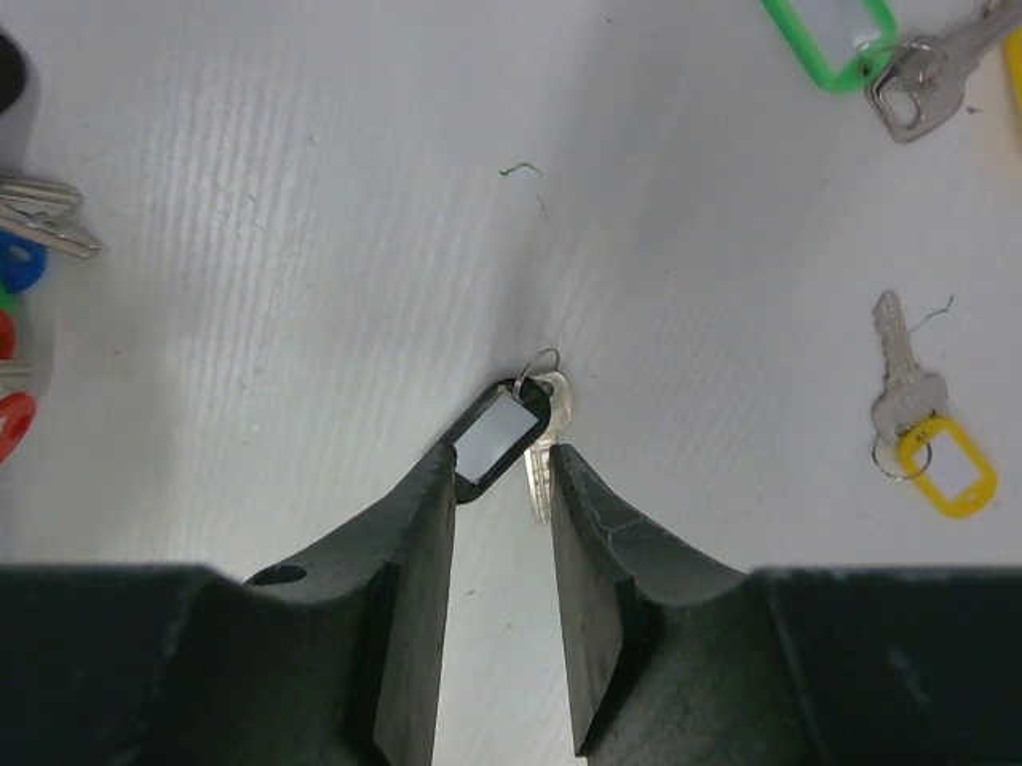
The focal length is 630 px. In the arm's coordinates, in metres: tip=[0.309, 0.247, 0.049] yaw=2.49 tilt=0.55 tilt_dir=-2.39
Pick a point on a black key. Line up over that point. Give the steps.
Black key: pixel (503, 433)
Where the gripper would land: (491, 400)
Offset right in the picture: about 0.003 m
Offset up in the picture: about -0.011 m
Picture right, in the arm's axes = (cos(yaw), sin(yaw)) = (cos(2.49), sin(2.49)) = (-0.795, 0.606)
Picture up, in the arm's axes = (-sin(yaw), cos(yaw)) = (-0.606, -0.795)
Move = offset right * picture right + offset up * picture up = 0.003 * (-0.795, 0.606) + (-0.011) * (-0.606, -0.795) = (0.004, 0.011) m
Target = tip + move = (0.309, 0.247) + (0.004, 0.011) = (0.313, 0.258) m
Distance to move = sqrt(0.004^2 + 0.011^2) = 0.012 m
Lined up to begin with (within 0.02 m)? 0.012 < 0.02, so yes
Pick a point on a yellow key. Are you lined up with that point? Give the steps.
Yellow key: pixel (946, 466)
Where the gripper would land: (491, 400)
Offset right in the picture: about 0.155 m
Offset up in the picture: about -0.032 m
Picture right, in the arm's axes = (cos(yaw), sin(yaw)) = (cos(2.49), sin(2.49)) = (-0.795, 0.606)
Picture up, in the arm's axes = (-sin(yaw), cos(yaw)) = (-0.606, -0.795)
Move = offset right * picture right + offset up * picture up = 0.155 * (-0.795, 0.606) + (-0.032) * (-0.606, -0.795) = (-0.104, 0.119) m
Target = tip + move = (0.309, 0.247) + (-0.104, 0.119) = (0.205, 0.366) m
Distance to move = sqrt((-0.104)^2 + 0.119^2) = 0.158 m
Lined up (within 0.02 m)? 0.158 >= 0.02, so no
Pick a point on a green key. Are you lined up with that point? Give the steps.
Green key: pixel (831, 29)
Where the gripper would land: (491, 400)
Offset right in the picture: about 0.086 m
Offset up in the picture: about 0.098 m
Picture right, in the arm's axes = (cos(yaw), sin(yaw)) = (cos(2.49), sin(2.49)) = (-0.795, 0.606)
Picture up, in the arm's axes = (-sin(yaw), cos(yaw)) = (-0.606, -0.795)
Move = offset right * picture right + offset up * picture up = 0.086 * (-0.795, 0.606) + 0.098 * (-0.606, -0.795) = (-0.128, -0.026) m
Target = tip + move = (0.309, 0.247) + (-0.128, -0.026) = (0.181, 0.221) m
Distance to move = sqrt((-0.128)^2 + (-0.026)^2) = 0.131 m
Lined up (within 0.02 m)? 0.131 >= 0.02, so no
